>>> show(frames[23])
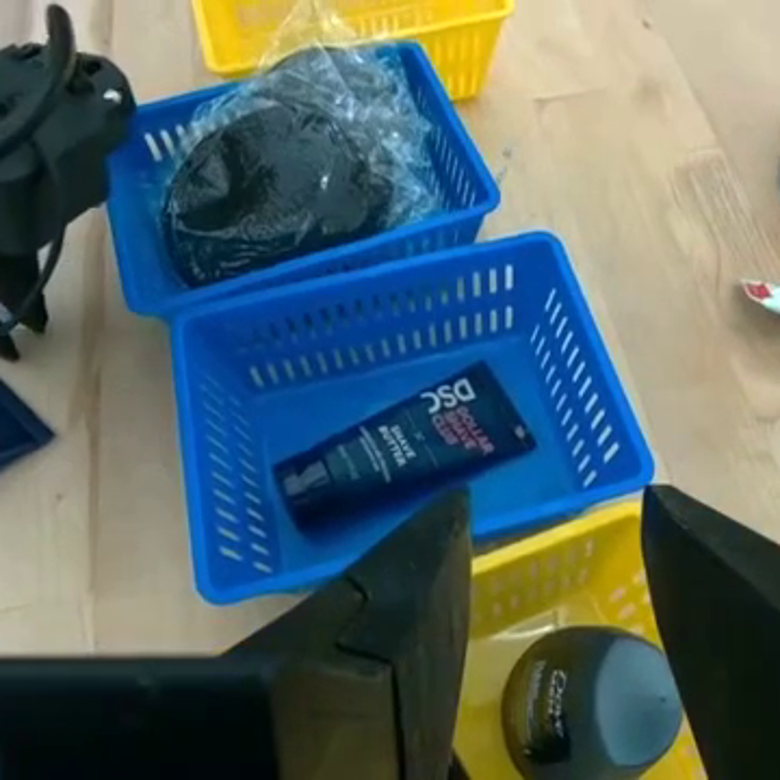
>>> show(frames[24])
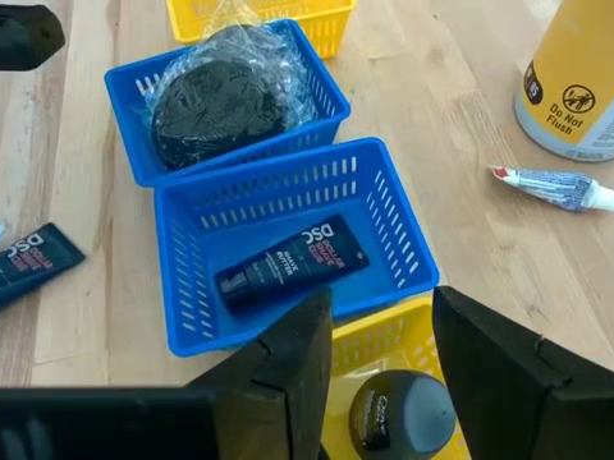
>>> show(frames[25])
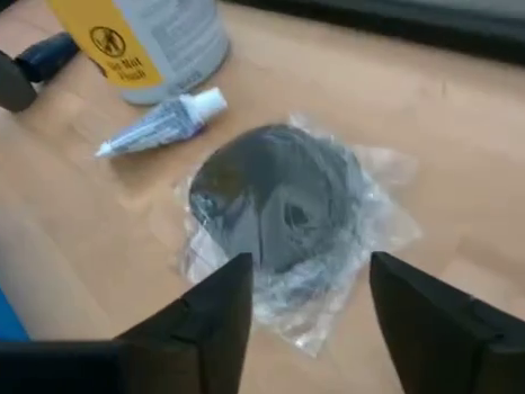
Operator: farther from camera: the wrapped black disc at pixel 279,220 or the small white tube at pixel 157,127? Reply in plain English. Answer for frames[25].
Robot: The small white tube is the more distant one.
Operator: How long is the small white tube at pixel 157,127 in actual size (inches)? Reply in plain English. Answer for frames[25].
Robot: Roughly 3.6 inches.
